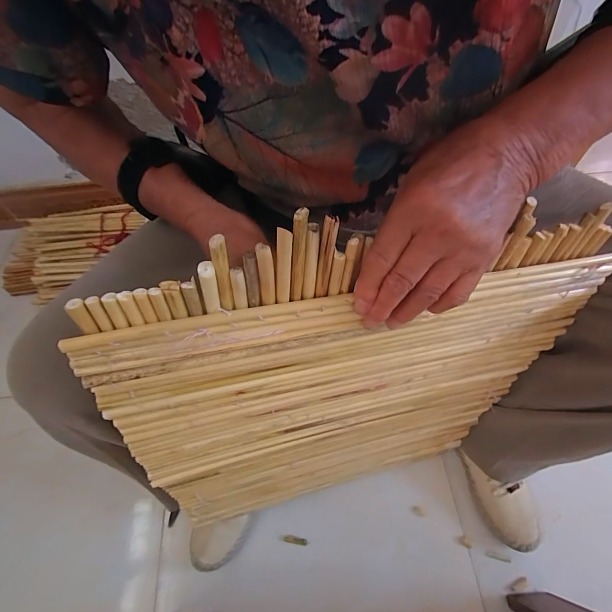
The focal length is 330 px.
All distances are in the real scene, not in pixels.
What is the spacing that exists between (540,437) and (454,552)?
245mm

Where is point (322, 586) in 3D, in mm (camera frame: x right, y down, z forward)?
(27, 445, 531)

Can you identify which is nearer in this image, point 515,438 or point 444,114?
point 444,114

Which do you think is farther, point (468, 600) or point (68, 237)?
point (68, 237)

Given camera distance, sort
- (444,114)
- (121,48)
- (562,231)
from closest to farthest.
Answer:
(121,48) → (444,114) → (562,231)

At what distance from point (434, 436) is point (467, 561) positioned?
21.6 cm

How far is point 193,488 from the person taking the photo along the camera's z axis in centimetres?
38.7

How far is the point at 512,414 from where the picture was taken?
1.515 feet

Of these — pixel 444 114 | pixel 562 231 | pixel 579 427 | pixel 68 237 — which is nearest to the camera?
pixel 444 114

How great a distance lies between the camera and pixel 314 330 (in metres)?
0.24

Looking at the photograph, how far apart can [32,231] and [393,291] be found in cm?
89.3

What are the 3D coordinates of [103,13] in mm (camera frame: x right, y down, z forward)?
(-106, -153, 172)

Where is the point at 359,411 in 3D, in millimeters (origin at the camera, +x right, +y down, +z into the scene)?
(61, 118, 372)

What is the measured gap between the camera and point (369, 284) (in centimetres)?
21.4

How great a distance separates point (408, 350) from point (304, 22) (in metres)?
0.25

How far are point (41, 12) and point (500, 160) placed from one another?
10.40 inches

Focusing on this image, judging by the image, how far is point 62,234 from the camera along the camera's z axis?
2.536 feet

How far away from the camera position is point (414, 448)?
507mm

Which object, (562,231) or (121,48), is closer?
(121,48)

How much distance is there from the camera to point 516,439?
1.537ft

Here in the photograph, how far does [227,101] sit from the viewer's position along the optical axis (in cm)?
20.2

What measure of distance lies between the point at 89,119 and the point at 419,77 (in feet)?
0.82

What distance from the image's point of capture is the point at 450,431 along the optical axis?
49.9 centimetres
